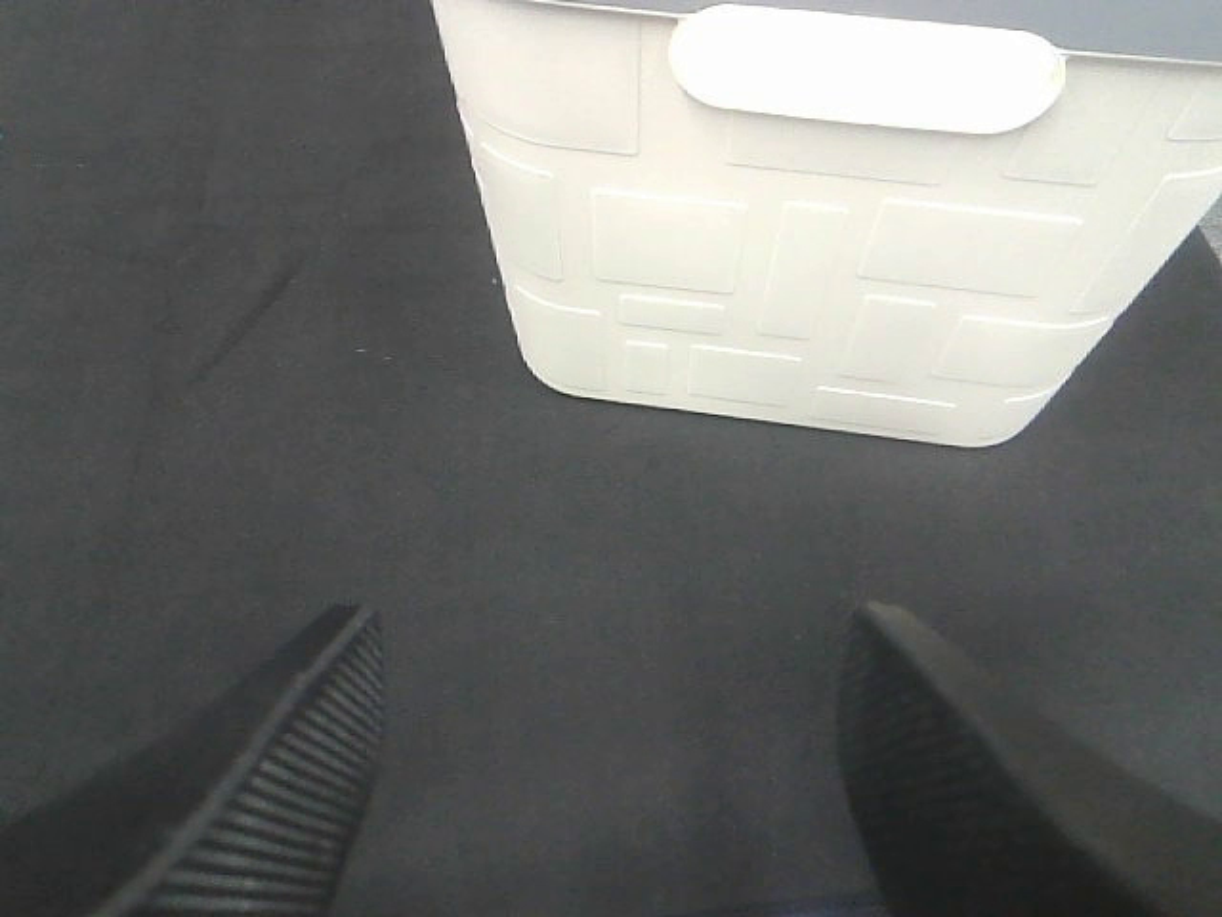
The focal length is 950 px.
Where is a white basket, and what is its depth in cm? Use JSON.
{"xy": [821, 287], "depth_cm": 30.4}
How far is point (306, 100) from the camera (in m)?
0.50
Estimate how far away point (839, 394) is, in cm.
35.6
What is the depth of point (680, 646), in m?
0.34
